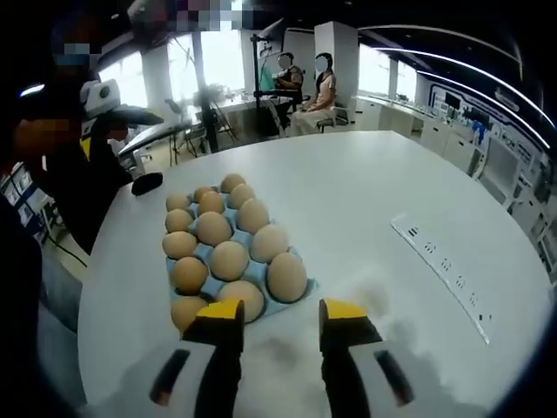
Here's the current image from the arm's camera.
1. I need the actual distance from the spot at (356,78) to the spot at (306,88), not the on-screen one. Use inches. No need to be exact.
~49 inches
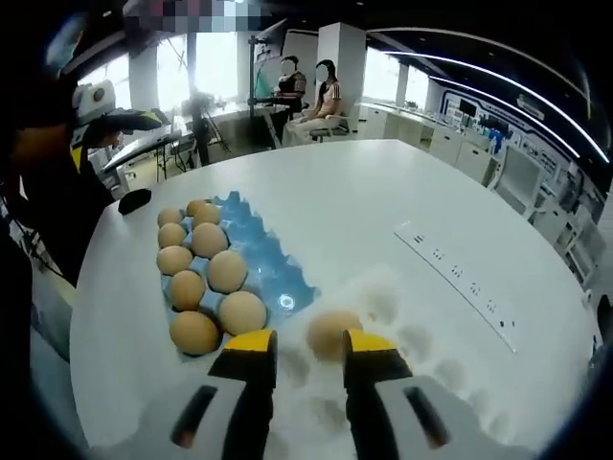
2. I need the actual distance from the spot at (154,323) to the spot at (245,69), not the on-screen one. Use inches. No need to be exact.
~175 inches
